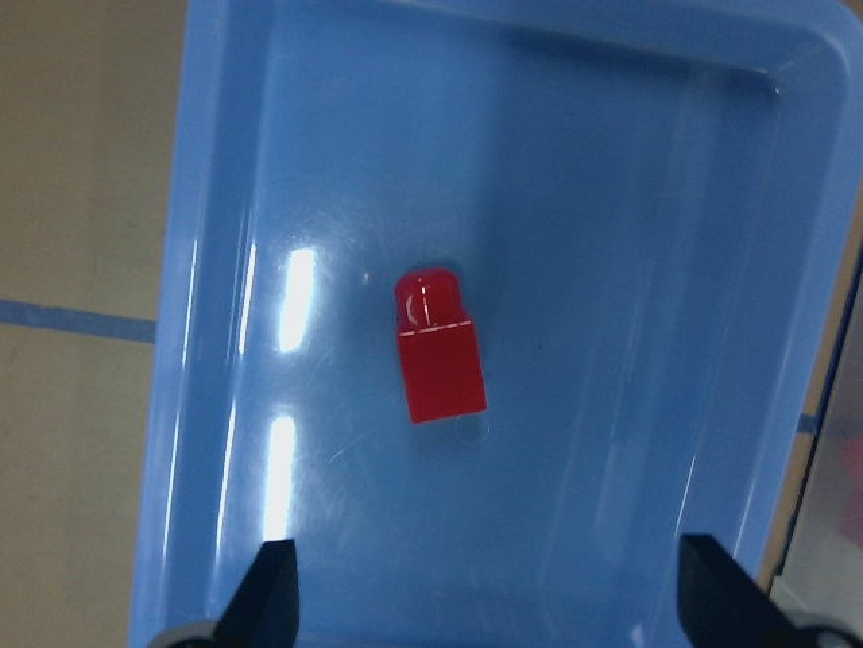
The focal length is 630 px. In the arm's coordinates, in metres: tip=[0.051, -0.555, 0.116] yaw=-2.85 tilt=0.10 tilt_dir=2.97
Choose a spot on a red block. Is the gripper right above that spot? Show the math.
Red block: at (438, 350)
Where the gripper would land: (439, 408)
Error right in the picture: about -0.003 m
Error up in the picture: about 0.033 m
Picture right, in the arm's axes = (cos(yaw), sin(yaw)) = (cos(-2.85), sin(-2.85)) = (-0.958, -0.287)
Picture up, in the arm's axes = (-sin(yaw), cos(yaw)) = (0.287, -0.958)
Move = error right * picture right + error up * picture up = -0.003 * (-0.958, -0.287) + 0.033 * (0.287, -0.958) = (0.012, -0.031) m
Target = tip + move = (0.051, -0.555) + (0.012, -0.031) = (0.063, -0.586) m
Distance to move = sqrt(0.012^2 + (-0.031)^2) = 0.033 m
Lined up (within 0.02 m)? 0.033 >= 0.02, so no
